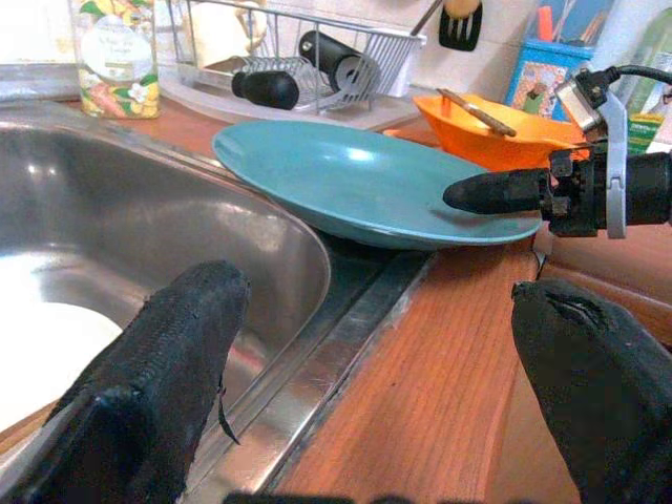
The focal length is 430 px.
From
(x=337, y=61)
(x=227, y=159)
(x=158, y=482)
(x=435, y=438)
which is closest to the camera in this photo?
(x=158, y=482)

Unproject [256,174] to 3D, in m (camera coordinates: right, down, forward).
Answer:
(-0.057, -0.054, 0.289)

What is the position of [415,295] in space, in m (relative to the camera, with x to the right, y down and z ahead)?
(0.042, 0.023, 0.235)

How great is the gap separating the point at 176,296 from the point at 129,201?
355 millimetres

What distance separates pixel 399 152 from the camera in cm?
39.9

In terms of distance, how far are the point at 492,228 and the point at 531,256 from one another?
0.052 meters

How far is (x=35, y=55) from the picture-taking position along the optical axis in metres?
0.469

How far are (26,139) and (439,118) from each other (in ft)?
1.252

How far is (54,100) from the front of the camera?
18.00 inches

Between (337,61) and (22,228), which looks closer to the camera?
(22,228)

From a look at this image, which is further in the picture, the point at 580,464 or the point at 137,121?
the point at 137,121

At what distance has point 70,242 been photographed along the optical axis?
42.8 centimetres

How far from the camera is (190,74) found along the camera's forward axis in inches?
21.77

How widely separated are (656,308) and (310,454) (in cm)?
28.9

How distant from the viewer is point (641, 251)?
0.360 metres

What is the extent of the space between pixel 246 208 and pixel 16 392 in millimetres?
209

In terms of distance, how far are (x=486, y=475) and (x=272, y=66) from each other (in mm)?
582

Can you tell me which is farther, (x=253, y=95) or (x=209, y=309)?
(x=253, y=95)

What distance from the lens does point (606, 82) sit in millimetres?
269

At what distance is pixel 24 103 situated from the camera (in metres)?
0.418

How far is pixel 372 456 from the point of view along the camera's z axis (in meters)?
0.147

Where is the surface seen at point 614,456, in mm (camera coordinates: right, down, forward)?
(43, 32, 67)

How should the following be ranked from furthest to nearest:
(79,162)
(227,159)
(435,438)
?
1. (79,162)
2. (227,159)
3. (435,438)
